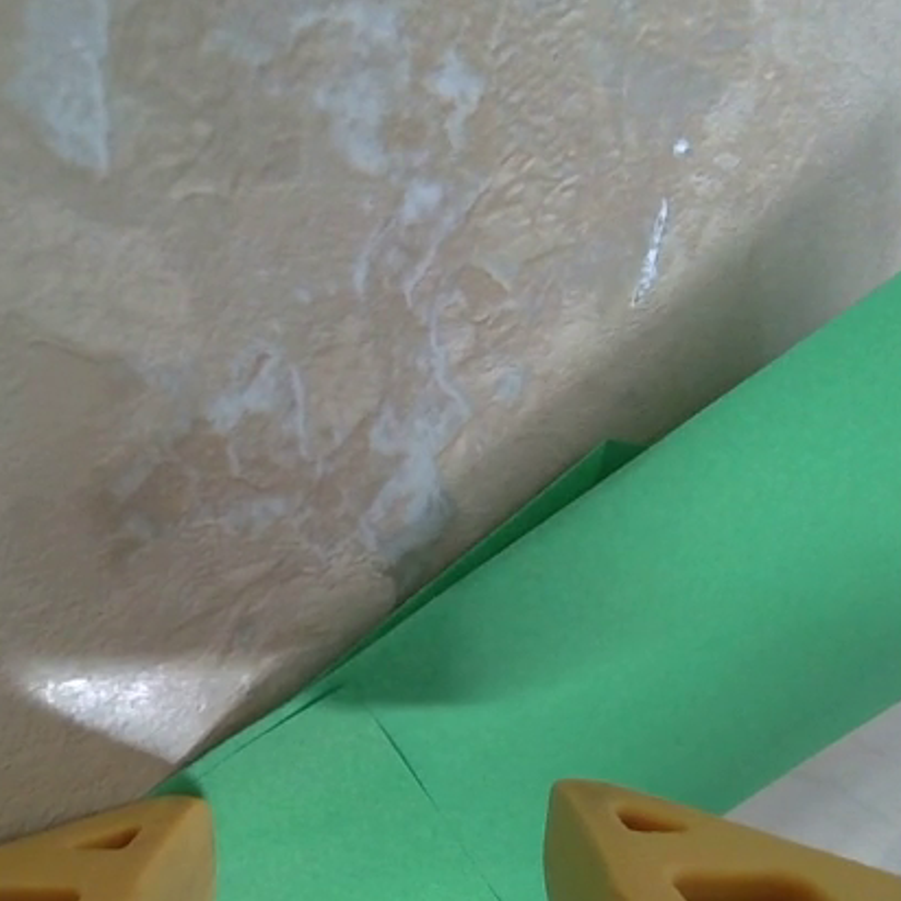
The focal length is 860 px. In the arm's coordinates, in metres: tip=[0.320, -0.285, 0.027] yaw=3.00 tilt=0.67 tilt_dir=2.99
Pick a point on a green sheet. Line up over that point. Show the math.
Green sheet: pixel (687, 615)
Spot straight below the gripper: (322, 777)
Error right in the image ≈ 0.058 m
Error up in the image ≈ 0.003 m
Image right, in the arm's axes = (cos(yaw), sin(yaw)) = (cos(3.00), sin(3.00)) = (-0.990, 0.141)
Image up, in the arm's axes = (-sin(yaw), cos(yaw)) = (-0.141, -0.990)
Move = error right × image right + error up × image up = 0.058 × (-0.990, 0.141) + 0.003 × (-0.141, -0.990) = (-0.058, 0.005) m
New position = tip + move = (0.320, -0.285) + (-0.058, 0.005) = (0.262, -0.280) m
Length of the move = √((-0.058)² + 0.005²) = 0.058 m
Lined up before the move (within 0.02 m)? 0.058 ≥ 0.02, so no
